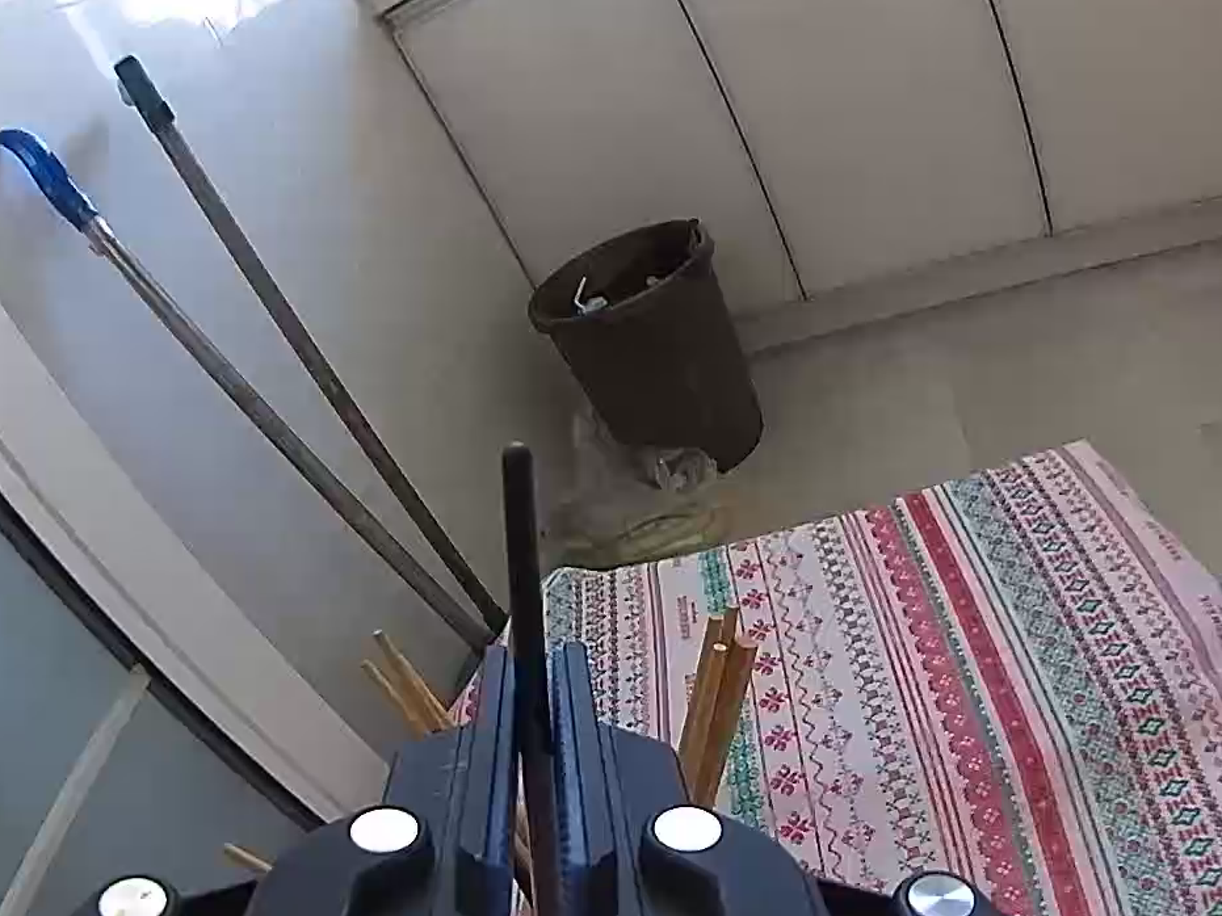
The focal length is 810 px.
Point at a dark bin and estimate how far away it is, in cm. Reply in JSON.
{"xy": [655, 357], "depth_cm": 98.2}
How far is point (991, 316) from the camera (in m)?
1.05
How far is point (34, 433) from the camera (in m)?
0.41
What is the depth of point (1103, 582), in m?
0.38
